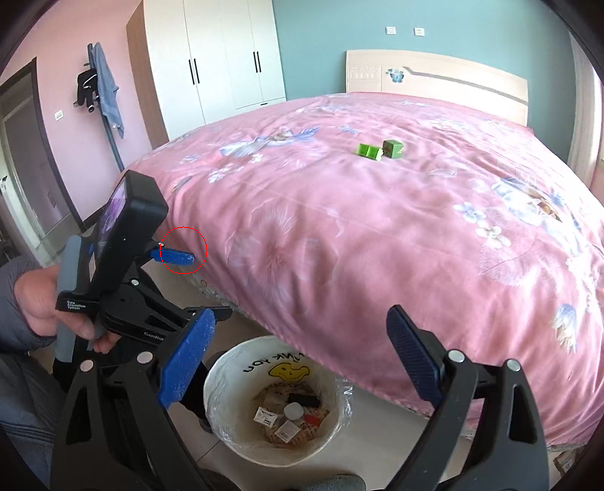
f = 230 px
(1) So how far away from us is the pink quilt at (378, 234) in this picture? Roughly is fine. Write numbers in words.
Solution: Twenty-two centimetres.
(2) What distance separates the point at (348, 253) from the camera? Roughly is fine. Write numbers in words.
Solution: Twenty-two centimetres.
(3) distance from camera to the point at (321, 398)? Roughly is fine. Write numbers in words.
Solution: Forty-eight centimetres.
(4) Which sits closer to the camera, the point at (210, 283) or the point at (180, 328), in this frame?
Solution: The point at (180, 328).
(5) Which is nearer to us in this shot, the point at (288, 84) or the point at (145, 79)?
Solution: The point at (145, 79).
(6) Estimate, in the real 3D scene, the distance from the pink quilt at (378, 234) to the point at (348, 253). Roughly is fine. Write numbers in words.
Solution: Four centimetres.
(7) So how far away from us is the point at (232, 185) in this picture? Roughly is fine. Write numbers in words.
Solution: Thirty-four centimetres.
